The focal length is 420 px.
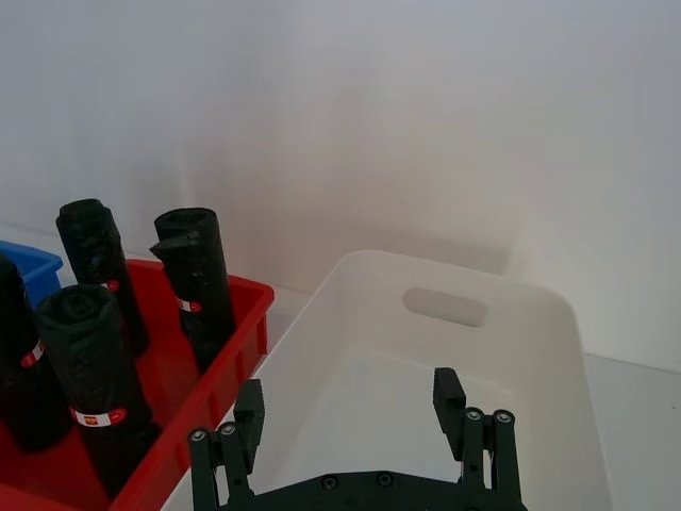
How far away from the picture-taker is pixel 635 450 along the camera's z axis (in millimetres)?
355

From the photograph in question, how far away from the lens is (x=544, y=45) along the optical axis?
1.057ft

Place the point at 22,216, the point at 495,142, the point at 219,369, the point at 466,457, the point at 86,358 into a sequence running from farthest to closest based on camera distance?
the point at 22,216, the point at 495,142, the point at 219,369, the point at 86,358, the point at 466,457

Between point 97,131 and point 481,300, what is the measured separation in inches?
18.63

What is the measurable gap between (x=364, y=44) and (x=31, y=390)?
0.38 metres

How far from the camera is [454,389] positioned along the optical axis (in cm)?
15.0

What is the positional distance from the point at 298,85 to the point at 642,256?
0.35 meters

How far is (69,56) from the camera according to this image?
0.46 metres

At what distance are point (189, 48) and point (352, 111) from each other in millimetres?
176

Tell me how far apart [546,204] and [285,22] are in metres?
0.29

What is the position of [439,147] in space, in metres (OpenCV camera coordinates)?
(0.093, -0.100, 0.386)

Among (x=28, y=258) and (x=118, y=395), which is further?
(x=28, y=258)

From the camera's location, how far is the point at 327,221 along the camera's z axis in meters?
0.47

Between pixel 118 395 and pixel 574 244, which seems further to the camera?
pixel 574 244

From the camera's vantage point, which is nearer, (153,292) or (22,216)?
(153,292)

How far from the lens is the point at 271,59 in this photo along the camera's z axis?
1.293ft

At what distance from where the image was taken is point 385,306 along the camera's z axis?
1.318ft

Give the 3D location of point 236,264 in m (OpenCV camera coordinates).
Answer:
(-0.131, 0.011, 0.537)

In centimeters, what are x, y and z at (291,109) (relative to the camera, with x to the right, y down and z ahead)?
(-4.7, -14.5, 41.3)

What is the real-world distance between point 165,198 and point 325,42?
0.28 m

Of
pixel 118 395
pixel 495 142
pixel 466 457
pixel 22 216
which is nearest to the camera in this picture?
pixel 466 457

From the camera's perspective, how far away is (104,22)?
42.5cm

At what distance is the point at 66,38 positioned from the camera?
0.45 metres
